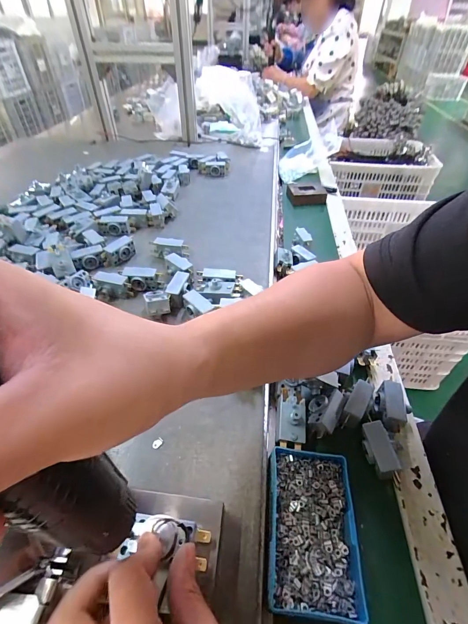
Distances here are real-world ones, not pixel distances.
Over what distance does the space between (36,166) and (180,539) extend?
1.013 m

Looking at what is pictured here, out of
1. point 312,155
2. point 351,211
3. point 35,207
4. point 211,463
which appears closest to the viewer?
point 211,463

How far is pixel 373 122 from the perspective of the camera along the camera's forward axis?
7.671 ft

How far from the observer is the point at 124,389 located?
9.9 centimetres

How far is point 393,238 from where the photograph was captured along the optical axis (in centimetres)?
25.9

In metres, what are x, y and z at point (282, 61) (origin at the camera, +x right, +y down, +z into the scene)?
(0.278, -1.446, 1.774)

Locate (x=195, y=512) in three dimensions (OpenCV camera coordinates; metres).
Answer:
(-0.029, 0.153, 0.235)

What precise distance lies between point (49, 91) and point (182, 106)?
1943 millimetres

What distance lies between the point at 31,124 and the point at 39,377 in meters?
2.677

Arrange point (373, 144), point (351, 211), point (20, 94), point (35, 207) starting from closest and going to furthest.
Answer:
point (35, 207) < point (351, 211) < point (373, 144) < point (20, 94)

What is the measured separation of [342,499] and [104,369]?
273 millimetres

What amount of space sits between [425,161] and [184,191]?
4.005ft

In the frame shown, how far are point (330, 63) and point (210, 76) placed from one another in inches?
35.86

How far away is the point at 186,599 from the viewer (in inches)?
6.67

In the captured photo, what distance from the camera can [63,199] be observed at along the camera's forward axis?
593 millimetres

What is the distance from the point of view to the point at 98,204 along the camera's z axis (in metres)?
0.581

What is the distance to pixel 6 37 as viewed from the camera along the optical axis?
6.201 ft

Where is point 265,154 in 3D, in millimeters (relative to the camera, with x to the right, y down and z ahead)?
(85, -431, 840)

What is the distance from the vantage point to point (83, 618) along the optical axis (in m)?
0.151

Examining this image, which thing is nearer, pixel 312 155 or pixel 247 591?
pixel 247 591

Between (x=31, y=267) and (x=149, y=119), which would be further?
(x=149, y=119)

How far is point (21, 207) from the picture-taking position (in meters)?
0.572

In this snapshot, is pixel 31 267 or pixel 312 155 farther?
pixel 312 155
